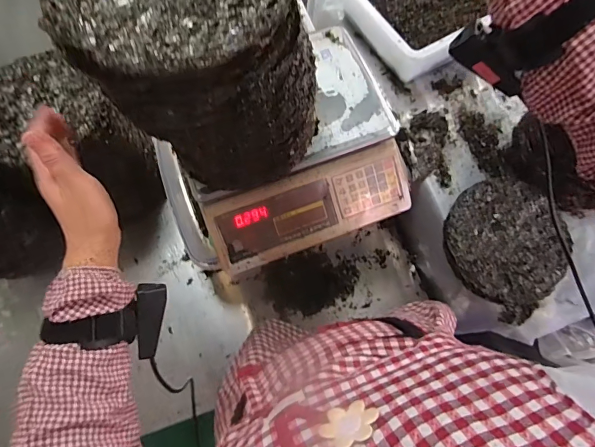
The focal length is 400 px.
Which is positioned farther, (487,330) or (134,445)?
(487,330)

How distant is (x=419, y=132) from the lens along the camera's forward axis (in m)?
0.742

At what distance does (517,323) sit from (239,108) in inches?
22.61

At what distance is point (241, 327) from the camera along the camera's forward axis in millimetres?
784

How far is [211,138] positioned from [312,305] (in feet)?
1.568

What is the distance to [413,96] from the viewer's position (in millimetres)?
766

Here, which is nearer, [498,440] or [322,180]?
[498,440]

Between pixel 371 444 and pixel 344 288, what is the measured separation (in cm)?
53.9

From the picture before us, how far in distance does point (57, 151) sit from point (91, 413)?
8.87 inches

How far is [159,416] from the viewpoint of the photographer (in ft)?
2.353

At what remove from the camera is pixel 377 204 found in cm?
65.1

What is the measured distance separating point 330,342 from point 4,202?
21.99 inches

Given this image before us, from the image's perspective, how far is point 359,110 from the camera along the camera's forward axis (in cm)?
61.1

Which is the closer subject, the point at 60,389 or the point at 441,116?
the point at 60,389

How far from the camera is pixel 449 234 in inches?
26.41

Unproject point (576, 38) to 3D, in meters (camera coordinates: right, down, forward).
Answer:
(0.189, -0.126, 0.264)

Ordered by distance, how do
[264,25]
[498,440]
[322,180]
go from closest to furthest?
[498,440], [264,25], [322,180]

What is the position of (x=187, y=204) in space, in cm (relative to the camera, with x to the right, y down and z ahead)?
(-19.0, -3.4, 68.8)

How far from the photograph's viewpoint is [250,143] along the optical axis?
1.423ft

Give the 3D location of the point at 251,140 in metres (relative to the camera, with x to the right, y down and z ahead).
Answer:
(-0.050, -0.091, 0.430)

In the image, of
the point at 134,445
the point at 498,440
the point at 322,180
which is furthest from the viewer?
the point at 322,180

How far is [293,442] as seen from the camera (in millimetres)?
293

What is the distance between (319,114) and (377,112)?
90mm
